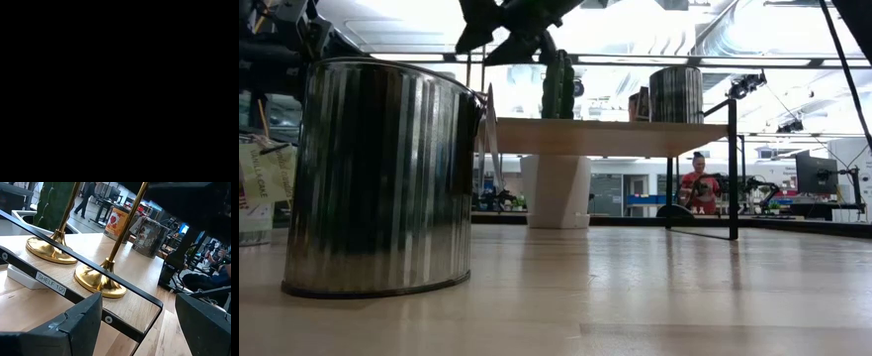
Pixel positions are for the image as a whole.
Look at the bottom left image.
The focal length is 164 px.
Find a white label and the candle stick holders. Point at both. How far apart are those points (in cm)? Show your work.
White label: at (52, 283), depth ≈ 16.6 cm
Candle stick holders: at (98, 279), depth ≈ 18.4 cm
Difference across the image ≈ 4.4 cm
Depth difference = 18.4 - 16.6 = 1.8 cm
Total distance = √(difference across the image² + depth difference²) = √(4.4² + 1.8²) = 4.8 cm
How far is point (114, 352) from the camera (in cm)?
30.5
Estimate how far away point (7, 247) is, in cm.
18.0
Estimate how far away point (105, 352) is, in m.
0.296
